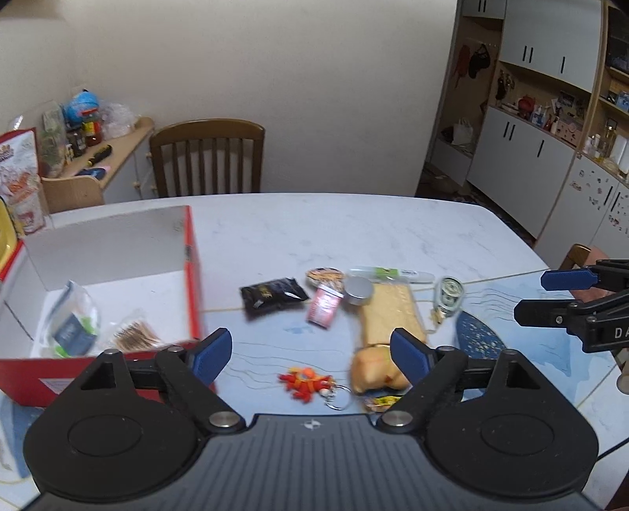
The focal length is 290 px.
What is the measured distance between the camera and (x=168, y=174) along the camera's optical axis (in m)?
1.067

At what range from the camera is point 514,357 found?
0.079 m

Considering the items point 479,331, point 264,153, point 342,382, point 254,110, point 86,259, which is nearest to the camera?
point 342,382

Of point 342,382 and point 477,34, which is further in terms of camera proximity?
point 477,34

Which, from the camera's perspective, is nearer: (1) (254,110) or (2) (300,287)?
(2) (300,287)

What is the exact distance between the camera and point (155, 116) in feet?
3.132

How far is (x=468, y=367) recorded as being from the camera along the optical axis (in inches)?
3.18

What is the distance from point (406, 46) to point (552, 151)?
1.469m

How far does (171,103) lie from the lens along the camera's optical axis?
3.090ft

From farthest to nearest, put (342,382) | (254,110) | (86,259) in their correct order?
(254,110)
(86,259)
(342,382)

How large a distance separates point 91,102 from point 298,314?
1080 millimetres

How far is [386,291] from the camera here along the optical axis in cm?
39.2

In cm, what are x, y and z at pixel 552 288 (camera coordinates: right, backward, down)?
(21.9, -19.9, 2.4)

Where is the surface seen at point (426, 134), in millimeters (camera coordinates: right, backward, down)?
(583, -1307, -640)

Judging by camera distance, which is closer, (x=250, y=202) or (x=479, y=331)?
(x=479, y=331)

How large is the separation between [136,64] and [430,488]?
1287 millimetres

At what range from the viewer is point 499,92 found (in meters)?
1.941

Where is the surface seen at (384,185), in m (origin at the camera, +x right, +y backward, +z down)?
(0.378, -1.447, -0.391)

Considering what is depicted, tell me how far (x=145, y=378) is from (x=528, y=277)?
25.83 inches

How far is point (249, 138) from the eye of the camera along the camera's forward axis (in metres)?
1.038

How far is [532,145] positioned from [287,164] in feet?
6.376

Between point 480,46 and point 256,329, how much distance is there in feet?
11.361

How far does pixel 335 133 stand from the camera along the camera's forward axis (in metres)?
1.210
